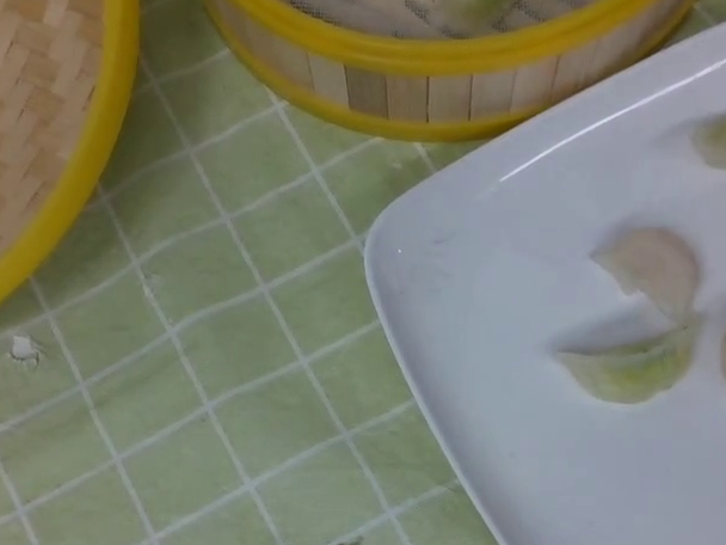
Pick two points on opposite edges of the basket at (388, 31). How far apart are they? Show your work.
Actual size ≈ 20.1 cm
Opposite edges: (220, 31), (670, 31)
Size in the image = 670 − 220 = 450 px
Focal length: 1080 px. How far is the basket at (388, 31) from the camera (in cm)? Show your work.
Depth = focal length × actual size ÷ size in the image = 1080 × 20.1 ÷ 450 = 48.2 cm
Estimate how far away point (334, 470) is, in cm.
46.2
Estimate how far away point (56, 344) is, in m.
0.49
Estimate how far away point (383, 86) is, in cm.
46.0
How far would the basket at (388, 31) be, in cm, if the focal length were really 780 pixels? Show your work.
Depth = focal length × actual size ÷ size in the image = 780 × 20.1 ÷ 450 = 34.8 cm
